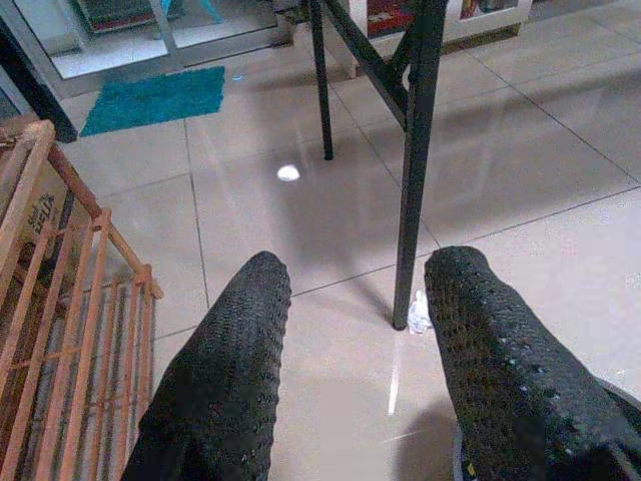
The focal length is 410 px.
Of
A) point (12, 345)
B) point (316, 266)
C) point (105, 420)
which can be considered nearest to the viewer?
point (12, 345)

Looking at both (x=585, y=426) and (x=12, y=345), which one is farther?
(x=12, y=345)

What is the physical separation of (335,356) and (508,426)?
76.5 cm

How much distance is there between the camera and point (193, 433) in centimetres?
5.6

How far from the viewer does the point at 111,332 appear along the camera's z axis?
847mm

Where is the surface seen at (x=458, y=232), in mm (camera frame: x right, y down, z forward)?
(317, -15, 955)

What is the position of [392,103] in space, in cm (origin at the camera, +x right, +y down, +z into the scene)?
(8.9, -17.6, 52.7)

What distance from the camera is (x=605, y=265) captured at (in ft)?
2.799

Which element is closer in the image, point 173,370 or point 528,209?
point 173,370

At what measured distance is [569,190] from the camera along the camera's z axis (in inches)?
38.96

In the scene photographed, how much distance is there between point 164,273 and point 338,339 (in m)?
0.449

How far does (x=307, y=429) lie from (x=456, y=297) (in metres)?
0.721

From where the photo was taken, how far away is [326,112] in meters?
1.062

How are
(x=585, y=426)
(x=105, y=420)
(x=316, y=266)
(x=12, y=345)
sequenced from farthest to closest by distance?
1. (x=316, y=266)
2. (x=105, y=420)
3. (x=12, y=345)
4. (x=585, y=426)

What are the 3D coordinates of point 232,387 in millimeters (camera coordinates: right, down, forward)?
(-14, 23, 62)

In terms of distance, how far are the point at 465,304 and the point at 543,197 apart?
104.8 centimetres

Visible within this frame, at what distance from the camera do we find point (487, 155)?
3.620 feet

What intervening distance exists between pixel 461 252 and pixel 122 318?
940mm

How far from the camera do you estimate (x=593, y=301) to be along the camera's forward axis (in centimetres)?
80.6

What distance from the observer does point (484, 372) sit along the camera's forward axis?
0.068m

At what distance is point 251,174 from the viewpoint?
3.779ft

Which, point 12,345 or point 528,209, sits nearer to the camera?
point 12,345
